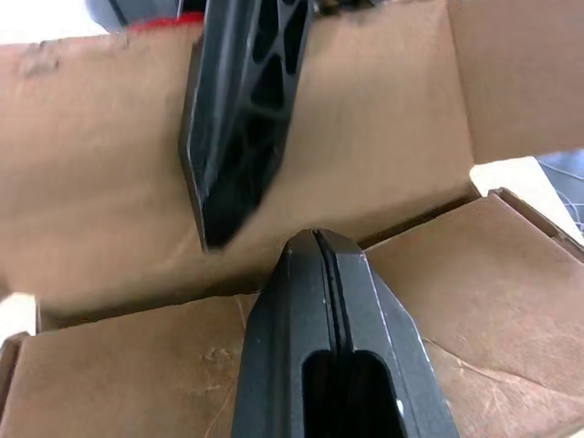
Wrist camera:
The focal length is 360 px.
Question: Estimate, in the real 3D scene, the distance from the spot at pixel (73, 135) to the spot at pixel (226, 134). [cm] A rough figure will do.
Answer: 4 cm

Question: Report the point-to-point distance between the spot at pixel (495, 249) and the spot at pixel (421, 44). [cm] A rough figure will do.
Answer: 6 cm

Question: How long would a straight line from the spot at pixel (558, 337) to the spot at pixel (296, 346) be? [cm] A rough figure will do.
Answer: 7 cm

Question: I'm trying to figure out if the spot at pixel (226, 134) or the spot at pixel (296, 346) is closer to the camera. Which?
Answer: The spot at pixel (296, 346)

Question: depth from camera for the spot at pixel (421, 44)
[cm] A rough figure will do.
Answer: 10 cm

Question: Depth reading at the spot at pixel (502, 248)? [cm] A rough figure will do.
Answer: 10 cm

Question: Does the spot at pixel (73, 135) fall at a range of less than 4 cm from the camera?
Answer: No

